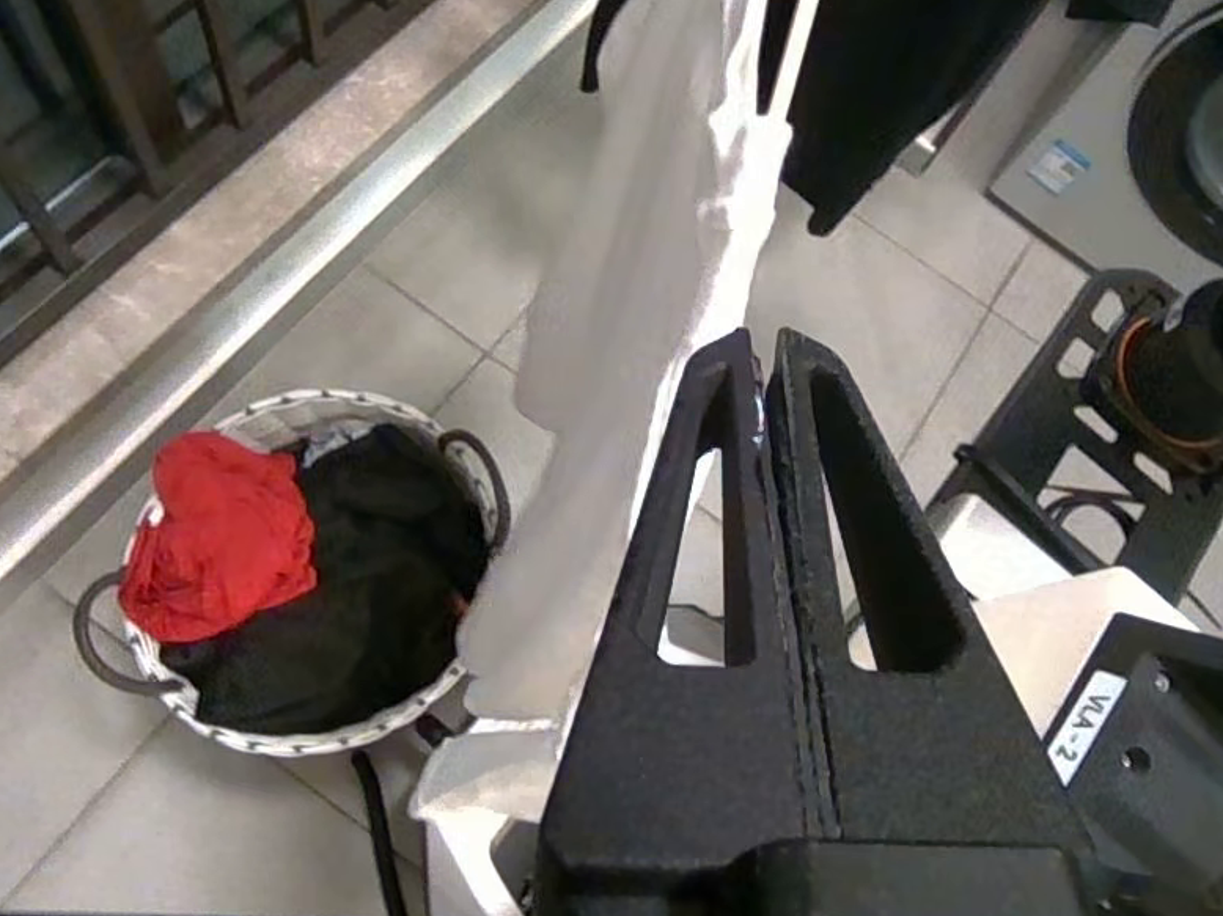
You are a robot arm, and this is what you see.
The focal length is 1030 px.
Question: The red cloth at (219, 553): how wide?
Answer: 0.177 meters.

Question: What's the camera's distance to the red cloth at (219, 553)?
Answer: 0.980 meters.

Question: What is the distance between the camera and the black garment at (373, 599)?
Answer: 1.040 meters.

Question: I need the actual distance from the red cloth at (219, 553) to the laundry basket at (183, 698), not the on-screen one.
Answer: 0.140 meters.

